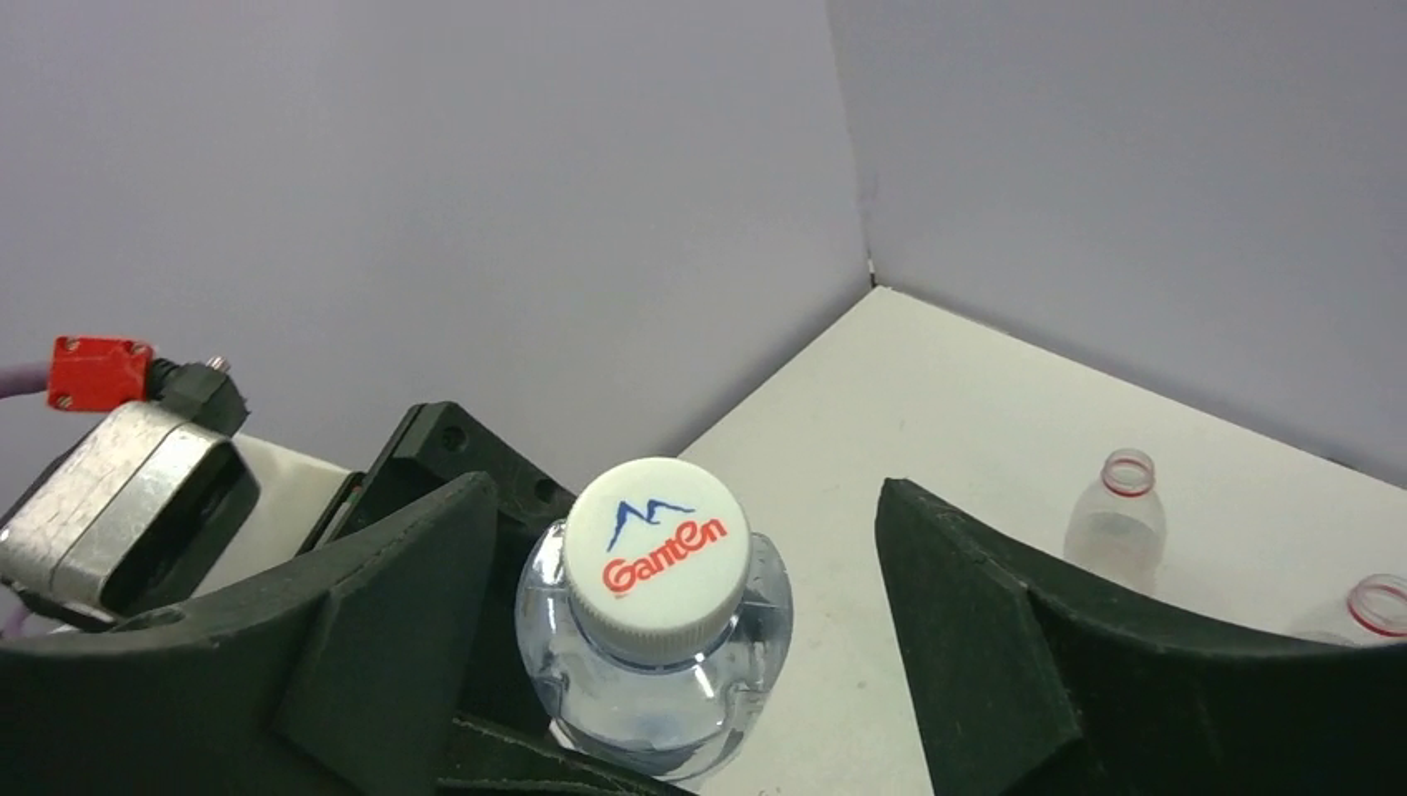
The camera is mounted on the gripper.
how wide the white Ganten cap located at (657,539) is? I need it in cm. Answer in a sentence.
Width-wise, the white Ganten cap located at (657,539) comes in at 3 cm.

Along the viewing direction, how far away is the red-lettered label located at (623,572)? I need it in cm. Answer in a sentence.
The red-lettered label located at (623,572) has a depth from the camera of 12 cm.

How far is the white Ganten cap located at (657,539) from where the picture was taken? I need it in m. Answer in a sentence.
Seen from the camera, the white Ganten cap located at (657,539) lies at a depth of 0.12 m.

